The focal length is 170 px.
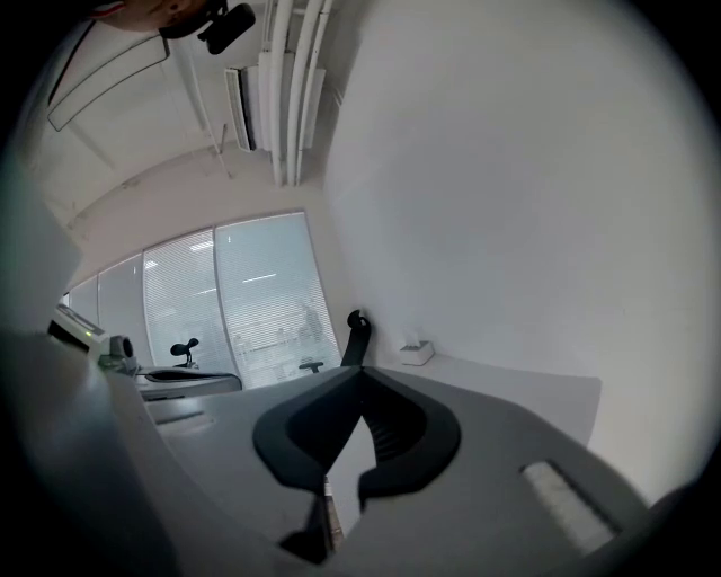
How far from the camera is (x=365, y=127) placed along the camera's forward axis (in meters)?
0.805

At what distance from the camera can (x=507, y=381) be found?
0.360 m

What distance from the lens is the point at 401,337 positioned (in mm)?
1004

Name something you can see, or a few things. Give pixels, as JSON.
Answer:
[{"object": "table", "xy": [530, 390]}]

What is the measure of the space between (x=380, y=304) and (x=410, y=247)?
0.548 meters

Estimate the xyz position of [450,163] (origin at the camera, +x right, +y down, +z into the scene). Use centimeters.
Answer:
(27.8, -38.9, 45.0)

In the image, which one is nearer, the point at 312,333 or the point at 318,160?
the point at 312,333

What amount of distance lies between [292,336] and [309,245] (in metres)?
0.970

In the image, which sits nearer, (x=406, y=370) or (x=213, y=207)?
(x=406, y=370)

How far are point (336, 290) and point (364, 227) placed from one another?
0.829 m

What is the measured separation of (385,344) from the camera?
1241 mm

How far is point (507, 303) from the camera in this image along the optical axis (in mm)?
400

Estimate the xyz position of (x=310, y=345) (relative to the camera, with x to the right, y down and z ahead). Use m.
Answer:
(-0.540, 0.620, 1.591)

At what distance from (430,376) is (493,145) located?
2.509 ft

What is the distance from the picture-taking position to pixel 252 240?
1.563 meters

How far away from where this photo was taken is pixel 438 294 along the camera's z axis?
655mm

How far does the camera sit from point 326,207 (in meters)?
1.900

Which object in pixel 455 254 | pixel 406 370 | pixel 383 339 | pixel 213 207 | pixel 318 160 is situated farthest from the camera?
pixel 318 160
